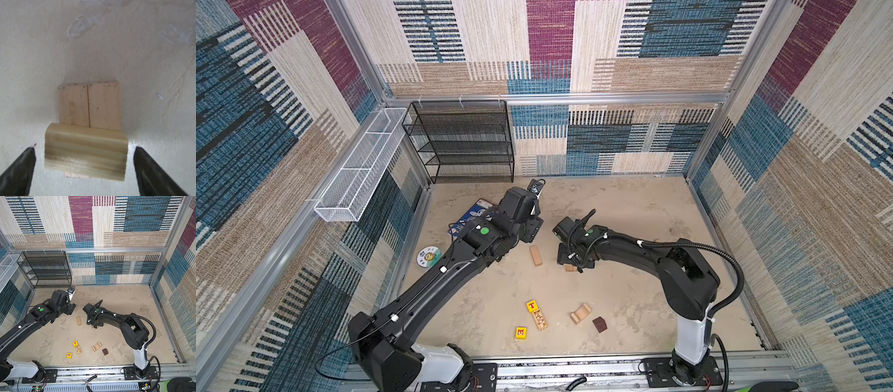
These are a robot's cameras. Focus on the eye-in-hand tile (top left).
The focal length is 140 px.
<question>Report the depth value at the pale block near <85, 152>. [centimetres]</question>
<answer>9.8 cm</answer>
